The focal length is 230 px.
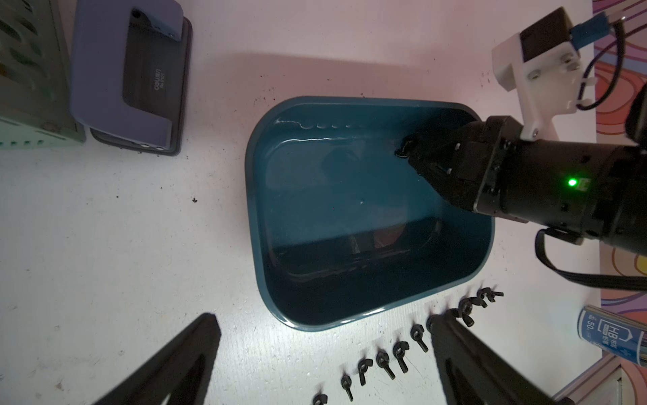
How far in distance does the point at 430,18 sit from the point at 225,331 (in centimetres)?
40.4

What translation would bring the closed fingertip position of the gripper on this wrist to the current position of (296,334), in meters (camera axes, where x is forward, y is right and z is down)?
(0.137, -0.029, 0.079)

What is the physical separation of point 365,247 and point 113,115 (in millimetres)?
233

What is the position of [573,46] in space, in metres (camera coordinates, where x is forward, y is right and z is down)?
(0.168, 0.186, -0.107)

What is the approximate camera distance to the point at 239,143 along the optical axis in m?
0.208

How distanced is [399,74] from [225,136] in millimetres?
207

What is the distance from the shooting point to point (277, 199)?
0.219m

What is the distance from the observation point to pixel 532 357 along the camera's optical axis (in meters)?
0.379

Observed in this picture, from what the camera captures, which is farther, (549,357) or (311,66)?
(549,357)

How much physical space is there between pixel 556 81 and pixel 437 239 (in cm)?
17.8

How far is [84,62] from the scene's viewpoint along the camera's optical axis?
0.128 metres

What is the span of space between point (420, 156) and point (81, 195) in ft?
0.984

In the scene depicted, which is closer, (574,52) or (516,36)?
(574,52)

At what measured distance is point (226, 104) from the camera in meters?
0.203

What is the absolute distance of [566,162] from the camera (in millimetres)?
147

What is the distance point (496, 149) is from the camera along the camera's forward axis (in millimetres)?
163

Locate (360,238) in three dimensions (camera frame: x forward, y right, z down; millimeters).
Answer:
(252, 41, 41)

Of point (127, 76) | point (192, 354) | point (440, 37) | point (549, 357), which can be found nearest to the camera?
point (192, 354)

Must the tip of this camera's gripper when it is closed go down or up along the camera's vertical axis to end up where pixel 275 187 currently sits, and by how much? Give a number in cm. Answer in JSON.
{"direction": "up", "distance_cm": 6.1}

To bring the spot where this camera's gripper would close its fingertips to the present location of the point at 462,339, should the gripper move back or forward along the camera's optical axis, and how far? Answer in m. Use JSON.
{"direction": "back", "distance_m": 0.019}

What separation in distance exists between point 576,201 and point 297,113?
19.2cm

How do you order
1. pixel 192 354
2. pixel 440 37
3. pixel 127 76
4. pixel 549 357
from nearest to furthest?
pixel 192 354 → pixel 127 76 → pixel 440 37 → pixel 549 357

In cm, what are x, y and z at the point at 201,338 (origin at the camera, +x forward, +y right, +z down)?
(8.7, -4.7, 5.0)

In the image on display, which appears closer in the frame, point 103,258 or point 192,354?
point 192,354

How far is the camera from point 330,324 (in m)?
0.170

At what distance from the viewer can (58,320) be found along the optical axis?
0.166 meters

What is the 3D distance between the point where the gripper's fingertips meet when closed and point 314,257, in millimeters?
139
